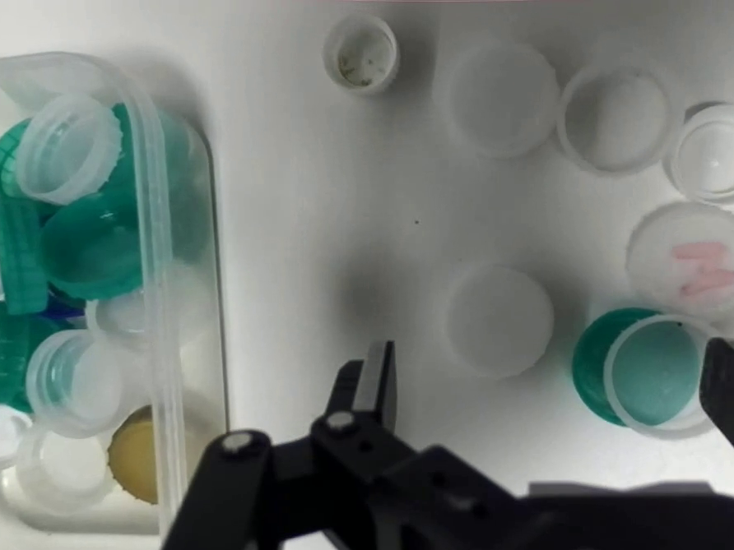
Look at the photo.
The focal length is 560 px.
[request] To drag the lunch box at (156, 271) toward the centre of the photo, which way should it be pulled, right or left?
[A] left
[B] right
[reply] B
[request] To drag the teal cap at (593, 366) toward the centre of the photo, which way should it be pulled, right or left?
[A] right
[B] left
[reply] B
